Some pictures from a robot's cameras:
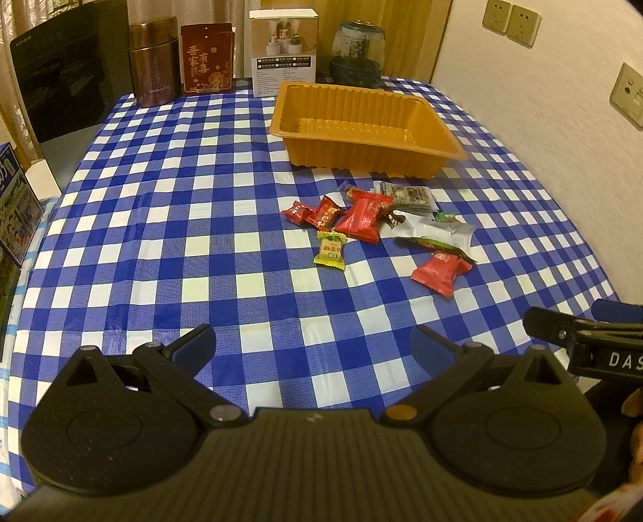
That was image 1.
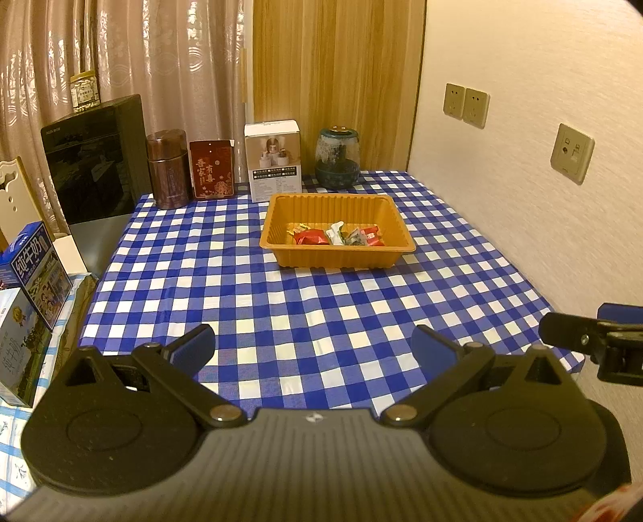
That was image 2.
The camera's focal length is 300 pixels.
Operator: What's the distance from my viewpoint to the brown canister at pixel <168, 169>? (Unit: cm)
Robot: 66.7 cm
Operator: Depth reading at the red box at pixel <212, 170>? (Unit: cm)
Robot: 71.9 cm
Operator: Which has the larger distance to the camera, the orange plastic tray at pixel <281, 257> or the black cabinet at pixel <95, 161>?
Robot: the black cabinet
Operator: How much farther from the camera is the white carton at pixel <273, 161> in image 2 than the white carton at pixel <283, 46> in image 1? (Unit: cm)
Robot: 22.2 cm
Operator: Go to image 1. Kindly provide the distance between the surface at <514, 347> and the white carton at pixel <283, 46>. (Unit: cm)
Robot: 62.8 cm
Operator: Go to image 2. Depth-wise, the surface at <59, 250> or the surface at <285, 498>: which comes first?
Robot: the surface at <285, 498>
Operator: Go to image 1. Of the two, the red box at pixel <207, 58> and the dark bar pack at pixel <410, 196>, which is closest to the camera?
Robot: the dark bar pack
